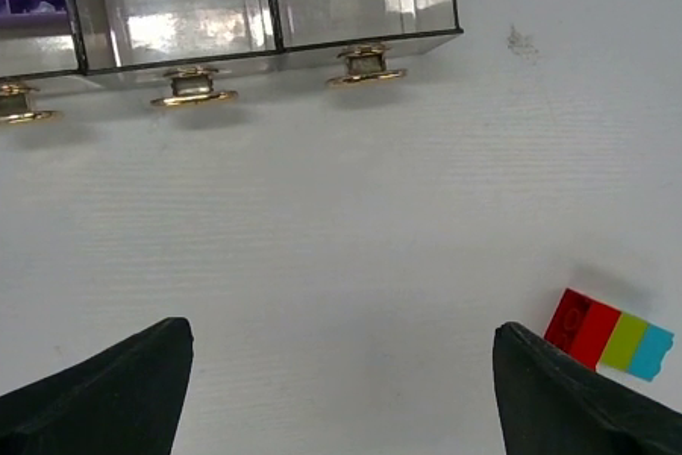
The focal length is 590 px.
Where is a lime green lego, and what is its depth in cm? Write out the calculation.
Pixel: (629, 331)
Edges: (612, 366), (636, 317)
Size in pixels = sqrt((636 - 612)**2 + (366 - 317)**2) = 55 px
Physical size ~ 3.1 cm
Depth = focal length * physical size / size in pixels = 590 * 3.1 / 55 = 33.3 cm
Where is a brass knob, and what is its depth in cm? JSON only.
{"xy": [367, 67], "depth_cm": 27.7}
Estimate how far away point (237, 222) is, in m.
0.315
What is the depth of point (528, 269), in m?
0.347
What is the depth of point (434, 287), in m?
0.340
